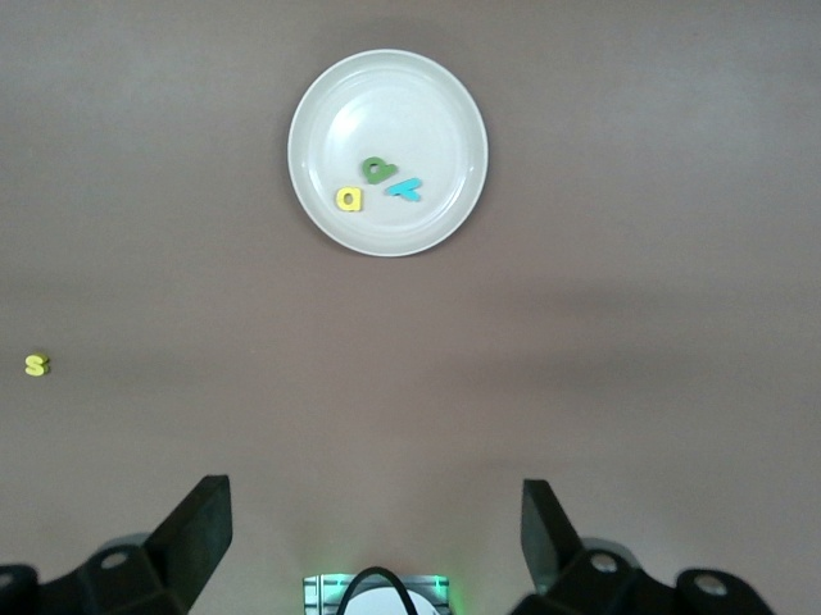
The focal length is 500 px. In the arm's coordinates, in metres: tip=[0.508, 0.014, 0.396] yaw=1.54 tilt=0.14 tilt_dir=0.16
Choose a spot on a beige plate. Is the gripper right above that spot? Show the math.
Beige plate: pixel (411, 108)
Going straight down, the gripper lands at: (389, 272)
Gap right in the image ≈ 0.026 m
Gap up in the image ≈ 0.170 m
Image right, in the arm's axes = (cos(yaw), sin(yaw)) = (cos(1.54), sin(1.54)) = (0.031, 1.000)
Image up, in the arm's axes = (-sin(yaw), cos(yaw)) = (-1.000, 0.031)
Move = gap right × image right + gap up × image up = 0.026 × (0.031, 1.000) + 0.170 × (-1.000, 0.031) = (-0.169, 0.031) m
New position = tip + move = (0.508, 0.014) + (-0.169, 0.031) = (0.339, 0.045) m
Distance to move = √((-0.169)² + 0.031²) = 0.172 m
Lined up (within 0.02 m)? 0.172 ≥ 0.02, so no
